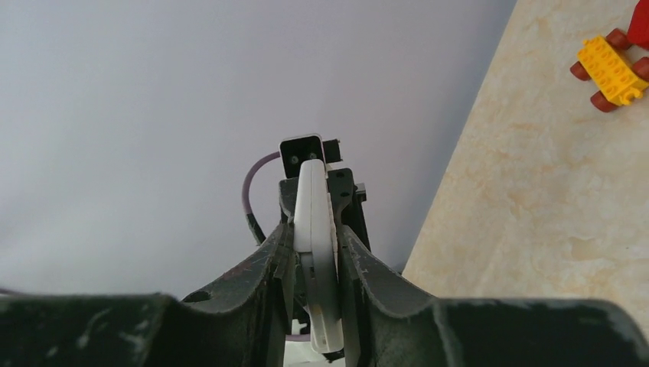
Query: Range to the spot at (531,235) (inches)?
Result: 17.7 inches
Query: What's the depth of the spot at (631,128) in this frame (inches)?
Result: 14.5 inches
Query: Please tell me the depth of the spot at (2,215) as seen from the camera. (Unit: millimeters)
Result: 619 millimeters
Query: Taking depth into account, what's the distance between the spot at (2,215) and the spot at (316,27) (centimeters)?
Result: 69.2 centimeters
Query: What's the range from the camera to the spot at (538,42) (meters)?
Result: 0.538 meters
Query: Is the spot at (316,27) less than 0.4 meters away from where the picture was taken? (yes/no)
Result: no
